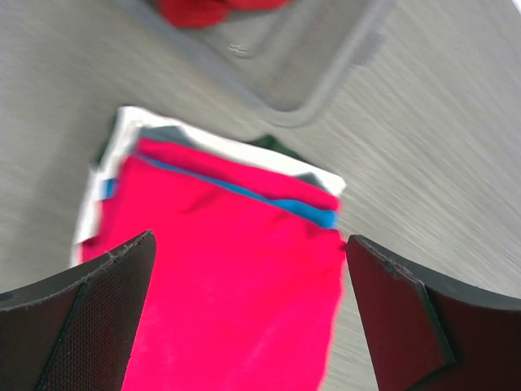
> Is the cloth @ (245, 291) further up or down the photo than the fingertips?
Down
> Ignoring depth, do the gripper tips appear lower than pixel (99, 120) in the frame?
Yes
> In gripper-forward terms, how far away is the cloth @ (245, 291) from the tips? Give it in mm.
22 mm
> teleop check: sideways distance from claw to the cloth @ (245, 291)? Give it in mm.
Left 9 mm
